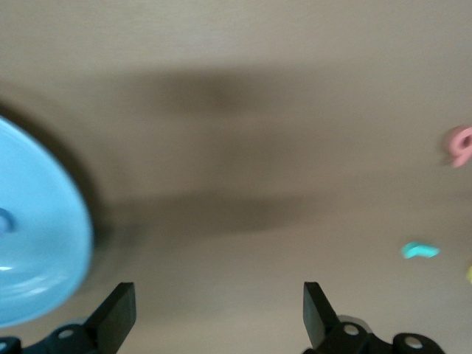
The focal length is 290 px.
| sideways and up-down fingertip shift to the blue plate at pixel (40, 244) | 6 inches to the left / 0 inches up |
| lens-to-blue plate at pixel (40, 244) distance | 9 inches |
